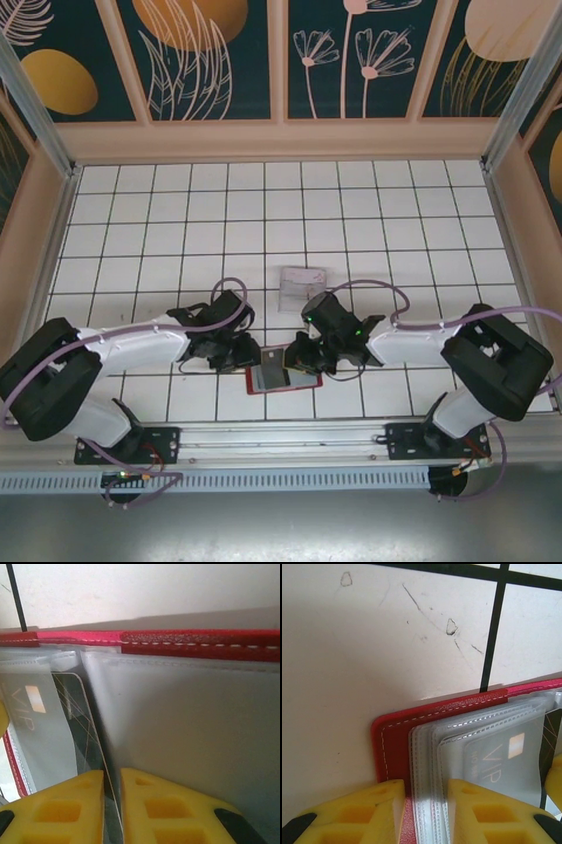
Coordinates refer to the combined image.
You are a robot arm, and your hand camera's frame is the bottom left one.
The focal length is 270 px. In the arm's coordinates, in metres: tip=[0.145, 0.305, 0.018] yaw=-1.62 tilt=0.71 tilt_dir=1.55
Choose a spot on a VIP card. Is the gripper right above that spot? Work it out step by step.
VIP card: pixel (30, 702)
Where the gripper would land: (117, 778)
Error right in the picture ~ -0.044 m
Error up in the picture ~ 0.016 m
Picture right, in the arm's axes = (cos(yaw), sin(yaw)) = (cos(-1.62), sin(-1.62)) = (-0.049, -0.999)
Picture up, in the arm's axes = (-sin(yaw), cos(yaw)) = (0.999, -0.049)
Move = error right * picture right + error up * picture up = -0.044 * (-0.049, -0.999) + 0.016 * (0.999, -0.049) = (0.018, 0.043) m
New position = tip + move = (0.145, 0.305) + (0.018, 0.043) = (0.163, 0.348) m
Distance to move = sqrt(0.018**2 + 0.043**2) = 0.047 m
Lined up (within 0.02 m)? 0.047 >= 0.02, so no
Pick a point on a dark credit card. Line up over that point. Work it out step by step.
Dark credit card: pixel (80, 715)
Where the gripper would land: (117, 778)
Error right in the picture ~ -0.014 m
Error up in the picture ~ 0.022 m
Picture right, in the arm's axes = (cos(yaw), sin(yaw)) = (cos(-1.62), sin(-1.62)) = (-0.049, -0.999)
Picture up, in the arm's axes = (-sin(yaw), cos(yaw)) = (0.999, -0.049)
Move = error right * picture right + error up * picture up = -0.014 * (-0.049, -0.999) + 0.022 * (0.999, -0.049) = (0.023, 0.013) m
New position = tip + move = (0.145, 0.305) + (0.023, 0.013) = (0.168, 0.318) m
Distance to move = sqrt(0.023**2 + 0.013**2) = 0.026 m
Lined up before moving (within 0.02 m)? 0.026 >= 0.02, so no
